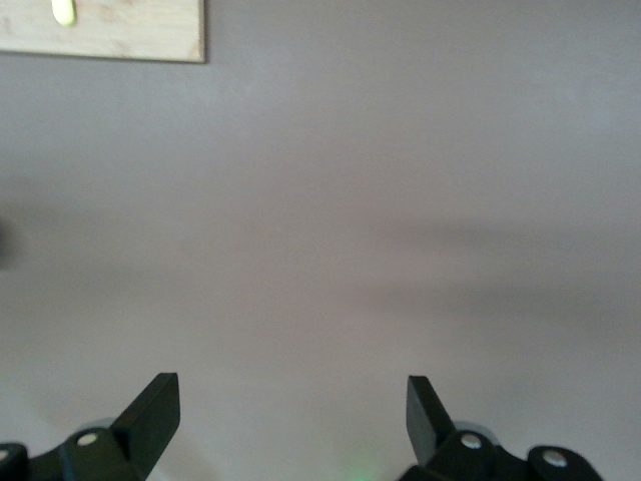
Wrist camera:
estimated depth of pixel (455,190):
19.8 inches
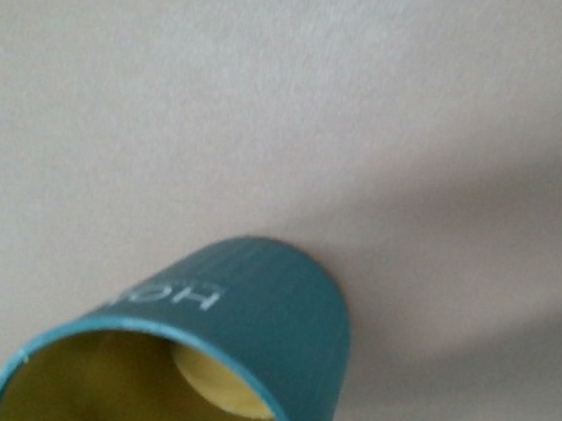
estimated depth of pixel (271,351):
5.7 inches
